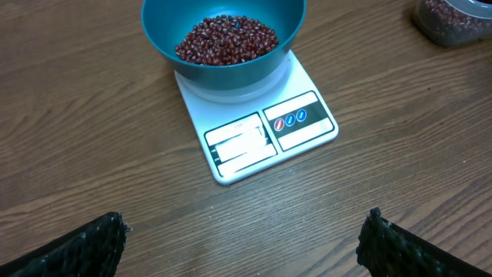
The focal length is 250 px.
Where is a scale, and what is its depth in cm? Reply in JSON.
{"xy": [264, 121], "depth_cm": 28.8}
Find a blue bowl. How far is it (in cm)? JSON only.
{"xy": [170, 16], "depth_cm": 28.9}
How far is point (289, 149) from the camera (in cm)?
27.8
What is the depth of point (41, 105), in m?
0.335
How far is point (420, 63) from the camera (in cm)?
33.9
